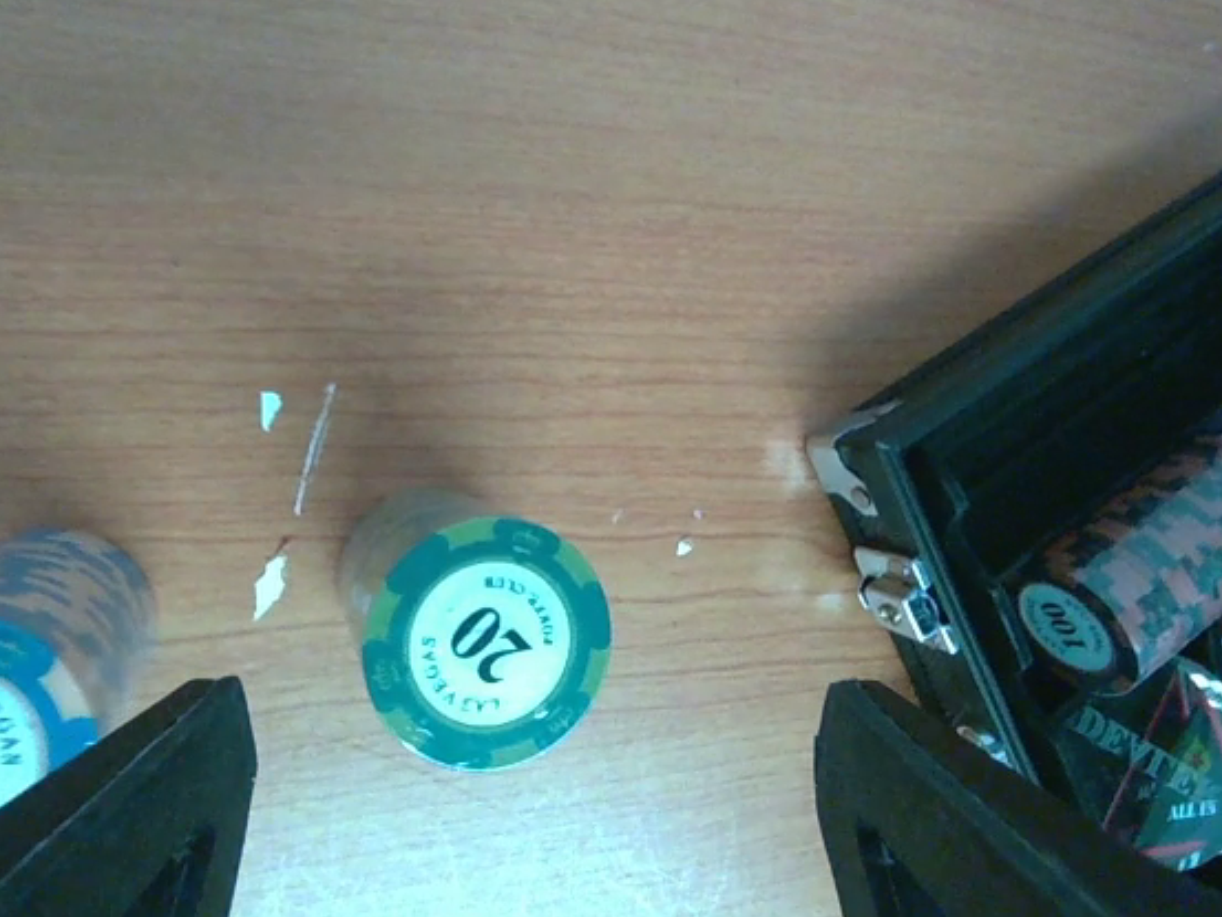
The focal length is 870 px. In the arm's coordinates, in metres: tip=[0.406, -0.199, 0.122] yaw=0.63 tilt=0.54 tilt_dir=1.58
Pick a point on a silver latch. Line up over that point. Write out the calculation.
Silver latch: at (896, 593)
Going straight down, the gripper lands at: (453, 647)
Offset right in the image ≈ 0.120 m
Offset up in the image ≈ -0.007 m (measured parallel to the ground, though from here the point appears above the landing spot)
Image right, in the arm's axes = (cos(yaw), sin(yaw)) = (cos(0.63), sin(0.63)) = (0.808, 0.589)
Image up, in the arm's axes = (-sin(yaw), cos(yaw)) = (-0.589, 0.808)
Move = offset right · image right + offset up · image up = 0.120 · (0.808, 0.589) + (-0.007) · (-0.589, 0.808) = (0.101, 0.065) m
Goal = tip + move = (0.406, -0.199) + (0.101, 0.065) = (0.507, -0.134) m
Length of the move = √(0.101² + 0.065²) = 0.120 m
Already lined up (within 0.02 m)? 0.120 ≥ 0.02, so no
